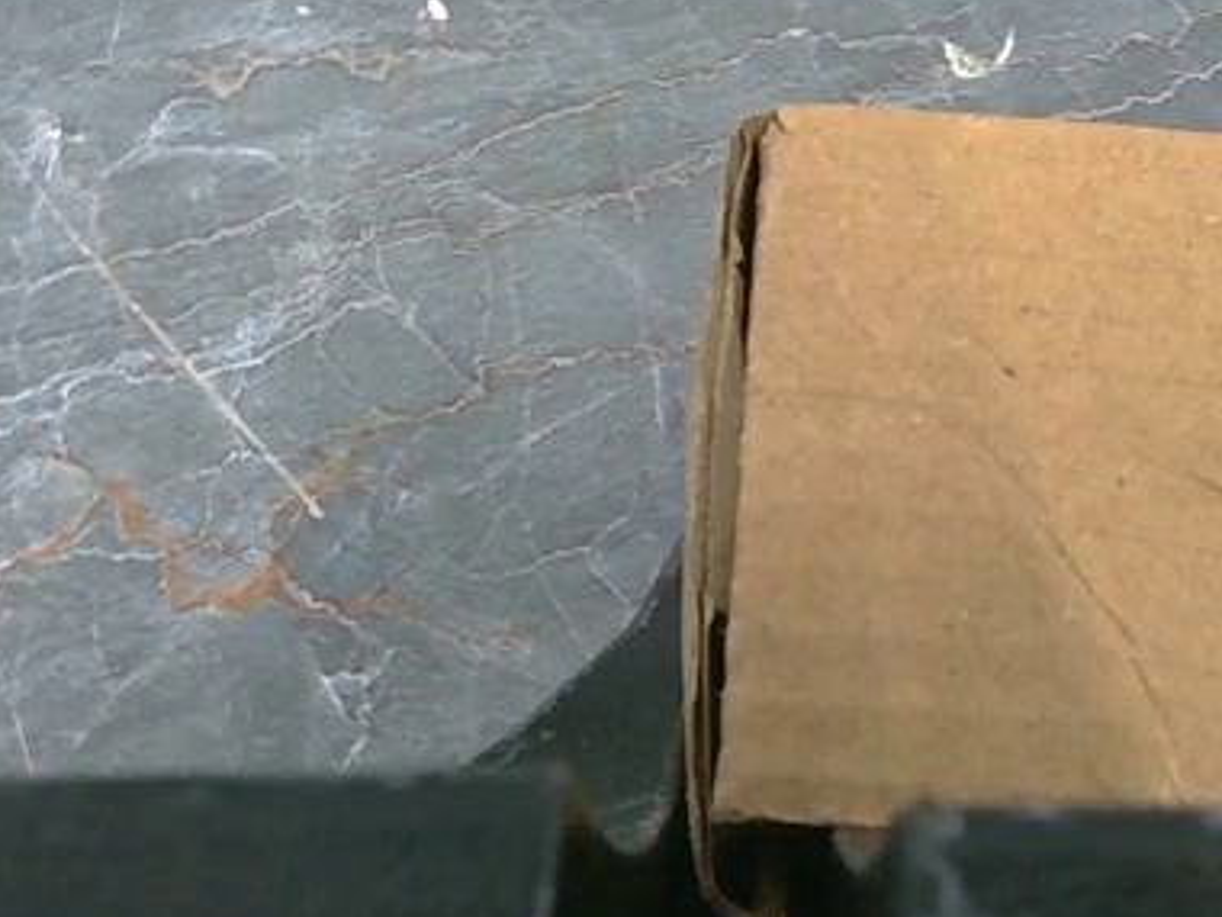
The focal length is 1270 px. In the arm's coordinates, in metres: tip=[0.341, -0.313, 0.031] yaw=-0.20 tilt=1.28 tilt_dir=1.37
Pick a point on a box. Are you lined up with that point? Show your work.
Box: at (1143, 464)
Going straight down, the gripper lands at: (762, 560)
Offset right in the image ~ 0.026 m
Offset up in the image ~ -0.014 m (measured parallel to the ground, though from here the point appears above the landing spot)
Image right, in the arm's axes = (cos(yaw), sin(yaw)) = (cos(-0.20), sin(-0.20)) = (0.980, -0.199)
Image up, in the arm's axes = (-sin(yaw), cos(yaw)) = (0.199, 0.980)
Move = offset right * image right + offset up * image up = 0.026 * (0.980, -0.199) + (-0.014) * (0.199, 0.980) = (0.023, -0.019) m
Goal = tip + move = (0.341, -0.313) + (0.023, -0.019) = (0.364, -0.332) m
Distance to move = sqrt(0.023**2 + (-0.019)**2) = 0.030 m
Lined up (within 0.02 m)? 0.030 >= 0.02, so no
